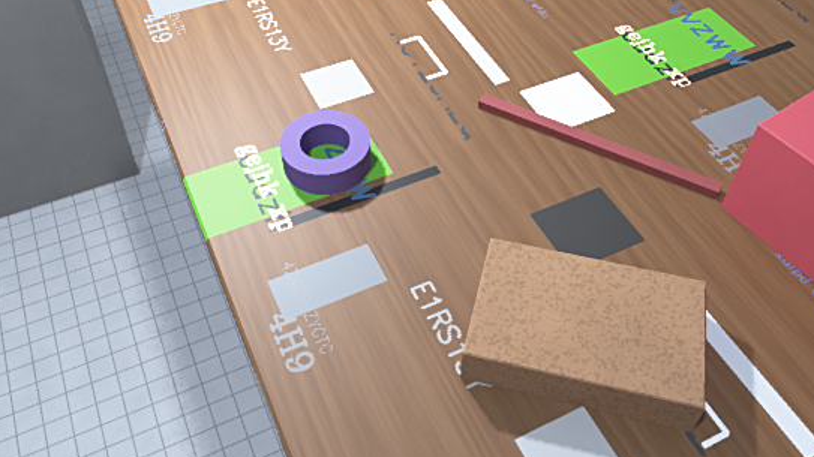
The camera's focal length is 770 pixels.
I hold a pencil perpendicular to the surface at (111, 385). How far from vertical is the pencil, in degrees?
0
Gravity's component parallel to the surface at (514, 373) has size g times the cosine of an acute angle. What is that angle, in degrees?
1
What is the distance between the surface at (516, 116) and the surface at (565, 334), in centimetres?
18.2
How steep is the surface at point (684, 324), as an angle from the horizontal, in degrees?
0
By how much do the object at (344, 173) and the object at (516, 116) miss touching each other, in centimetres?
8.4
